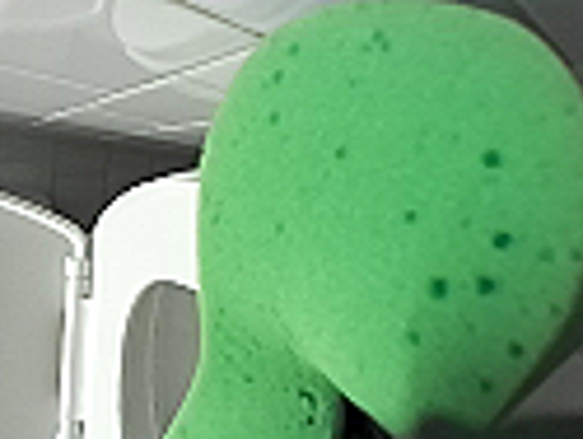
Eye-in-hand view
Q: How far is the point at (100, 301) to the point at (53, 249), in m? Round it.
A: approximately 0.08 m
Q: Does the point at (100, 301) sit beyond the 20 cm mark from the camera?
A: yes
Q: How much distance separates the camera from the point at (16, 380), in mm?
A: approximately 411 mm
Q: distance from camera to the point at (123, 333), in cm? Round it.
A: approximately 39 cm
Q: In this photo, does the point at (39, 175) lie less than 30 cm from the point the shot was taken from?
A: no
